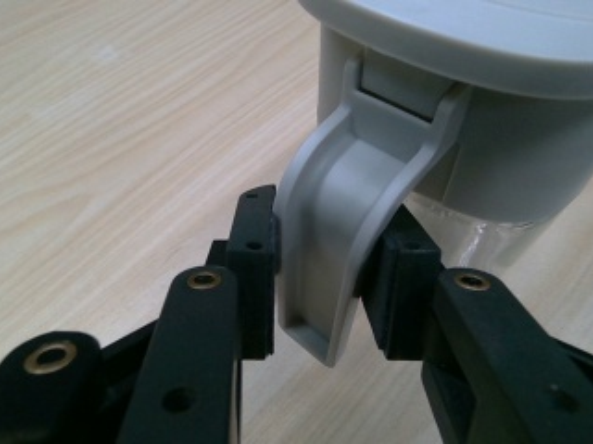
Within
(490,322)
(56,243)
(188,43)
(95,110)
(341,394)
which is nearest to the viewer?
(490,322)

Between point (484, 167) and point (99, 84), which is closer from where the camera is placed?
point (484, 167)

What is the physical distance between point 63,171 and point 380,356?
0.177 m

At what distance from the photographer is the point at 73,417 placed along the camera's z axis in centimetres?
5.1

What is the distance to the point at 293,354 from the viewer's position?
0.478 ft

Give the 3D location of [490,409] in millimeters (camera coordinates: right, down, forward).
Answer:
(26, 25, 54)

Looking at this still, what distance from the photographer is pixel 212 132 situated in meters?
0.215

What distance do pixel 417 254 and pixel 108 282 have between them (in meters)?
0.138

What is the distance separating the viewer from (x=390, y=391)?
13.8 centimetres

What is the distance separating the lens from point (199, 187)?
19.3 centimetres

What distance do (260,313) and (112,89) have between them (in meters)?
0.216

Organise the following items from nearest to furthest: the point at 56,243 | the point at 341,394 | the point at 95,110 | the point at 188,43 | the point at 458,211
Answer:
the point at 458,211, the point at 341,394, the point at 56,243, the point at 95,110, the point at 188,43

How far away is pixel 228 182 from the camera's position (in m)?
0.195

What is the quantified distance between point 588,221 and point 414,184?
0.494ft

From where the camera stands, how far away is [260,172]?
198mm

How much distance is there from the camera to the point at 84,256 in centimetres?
17.4

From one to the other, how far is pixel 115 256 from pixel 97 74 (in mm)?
141

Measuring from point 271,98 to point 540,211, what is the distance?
0.175 m

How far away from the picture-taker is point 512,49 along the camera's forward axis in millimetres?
52

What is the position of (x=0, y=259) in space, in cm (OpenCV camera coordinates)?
(-13.1, 1.7, 17.4)

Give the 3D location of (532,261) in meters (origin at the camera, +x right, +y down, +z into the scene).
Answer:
(0.096, 0.016, 0.164)

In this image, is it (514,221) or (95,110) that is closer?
(514,221)
